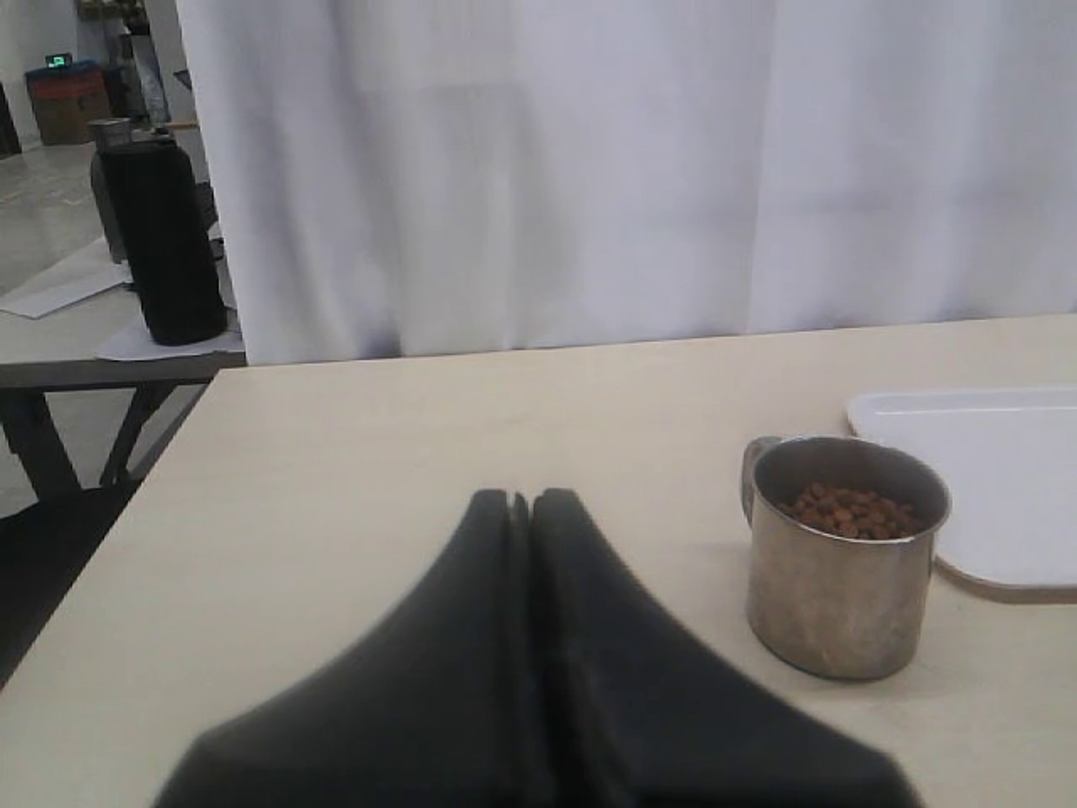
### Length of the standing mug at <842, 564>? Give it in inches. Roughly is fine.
around 4 inches

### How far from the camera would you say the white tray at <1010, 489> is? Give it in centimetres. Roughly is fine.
It's 49 centimetres away.

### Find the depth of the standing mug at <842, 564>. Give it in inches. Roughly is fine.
I'd estimate 13 inches.

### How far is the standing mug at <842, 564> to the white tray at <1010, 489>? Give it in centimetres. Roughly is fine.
Somewhere around 21 centimetres.

